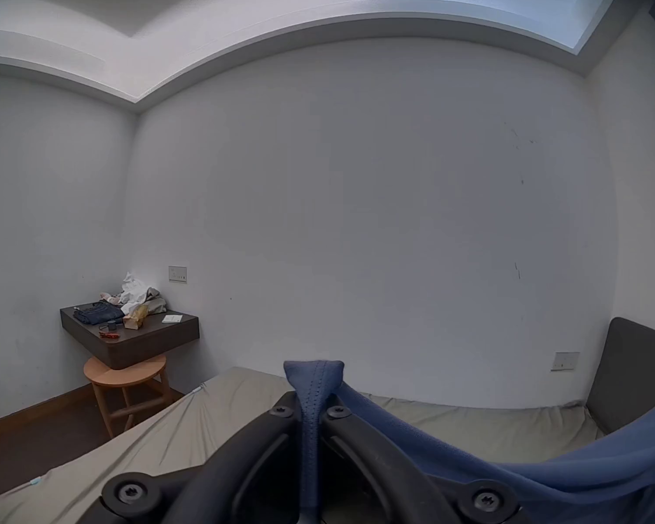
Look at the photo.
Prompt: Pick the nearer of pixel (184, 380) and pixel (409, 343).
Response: pixel (409, 343)

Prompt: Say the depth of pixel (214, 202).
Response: approx. 127.0 centimetres

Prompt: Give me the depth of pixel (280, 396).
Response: approx. 100.3 centimetres

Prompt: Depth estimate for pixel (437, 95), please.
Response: approx. 94.0 centimetres

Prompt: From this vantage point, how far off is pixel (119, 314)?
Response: approx. 105.3 centimetres

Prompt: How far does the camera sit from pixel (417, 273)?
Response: approx. 99.6 centimetres

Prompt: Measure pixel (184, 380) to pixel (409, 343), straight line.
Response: approx. 146.6 centimetres

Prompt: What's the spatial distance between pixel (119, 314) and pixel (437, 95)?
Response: approx. 199.5 centimetres

